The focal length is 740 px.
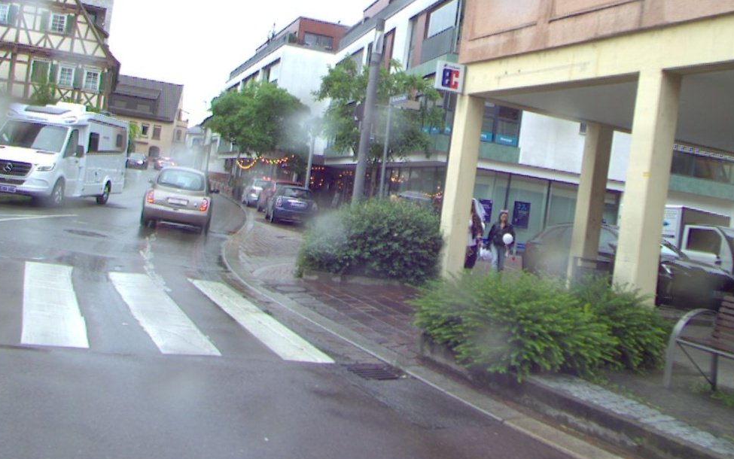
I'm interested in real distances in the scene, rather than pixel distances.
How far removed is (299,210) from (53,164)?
32.3 ft

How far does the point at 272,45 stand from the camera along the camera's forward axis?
168 feet

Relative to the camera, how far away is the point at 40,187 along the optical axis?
18.5m

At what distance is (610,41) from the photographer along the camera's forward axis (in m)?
8.89

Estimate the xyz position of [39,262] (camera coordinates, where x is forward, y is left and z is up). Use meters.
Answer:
(9.58, 4.24, -0.42)

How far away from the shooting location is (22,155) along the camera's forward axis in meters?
18.5

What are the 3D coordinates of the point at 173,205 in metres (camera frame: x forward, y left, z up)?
(17.48, 4.58, 0.57)

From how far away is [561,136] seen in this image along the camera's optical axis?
2874 centimetres

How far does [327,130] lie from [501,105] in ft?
48.0

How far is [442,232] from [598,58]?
156 inches

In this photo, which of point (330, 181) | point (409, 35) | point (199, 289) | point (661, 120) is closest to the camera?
point (661, 120)

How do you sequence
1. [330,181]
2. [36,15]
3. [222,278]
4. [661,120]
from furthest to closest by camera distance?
[330,181] > [36,15] > [222,278] > [661,120]

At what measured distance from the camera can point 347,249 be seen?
38.3 feet

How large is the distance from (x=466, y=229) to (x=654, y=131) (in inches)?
164

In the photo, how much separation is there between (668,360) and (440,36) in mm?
22332

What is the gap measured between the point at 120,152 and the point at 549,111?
630 inches

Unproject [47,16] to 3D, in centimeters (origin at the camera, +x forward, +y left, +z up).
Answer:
(4298, 1897, 1209)

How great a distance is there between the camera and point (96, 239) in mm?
13453

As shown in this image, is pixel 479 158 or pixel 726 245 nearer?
pixel 479 158

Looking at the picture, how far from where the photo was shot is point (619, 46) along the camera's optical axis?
8769mm

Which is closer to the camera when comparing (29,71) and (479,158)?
(479,158)

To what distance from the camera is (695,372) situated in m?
7.46

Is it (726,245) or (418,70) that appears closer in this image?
(726,245)
